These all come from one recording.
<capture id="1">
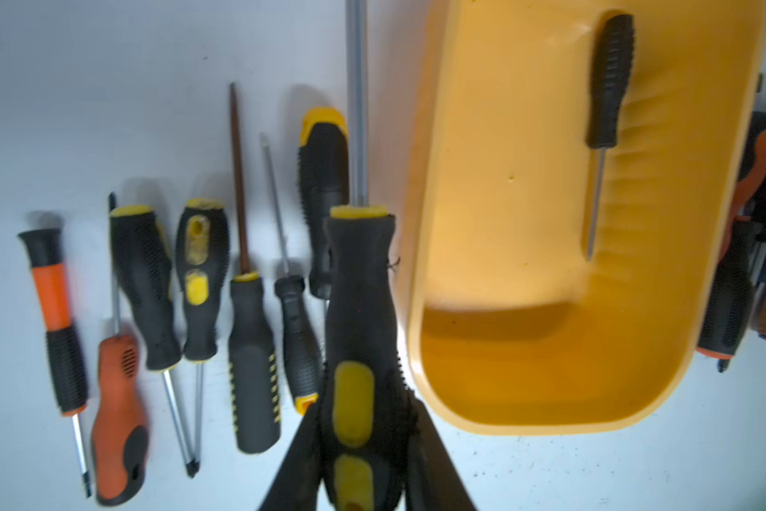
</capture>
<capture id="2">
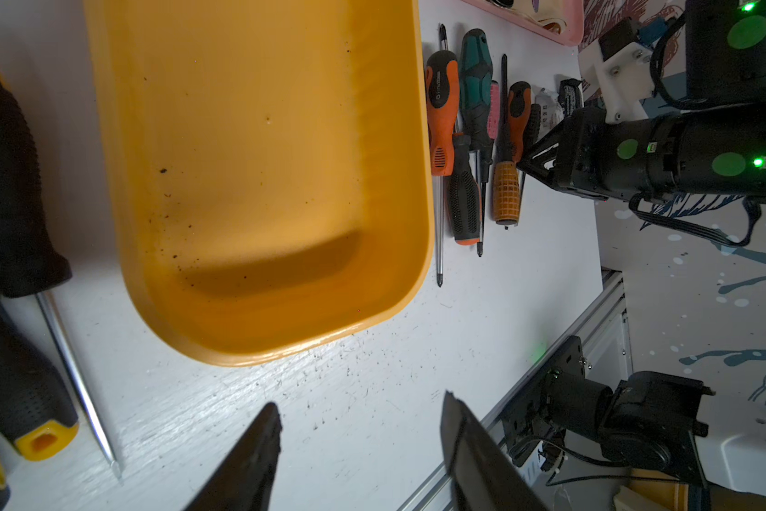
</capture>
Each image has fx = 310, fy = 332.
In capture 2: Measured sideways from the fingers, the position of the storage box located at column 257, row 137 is 6.6 cm left.
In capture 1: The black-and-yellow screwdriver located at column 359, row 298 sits 4.1 cm from the gripper's fingertips.
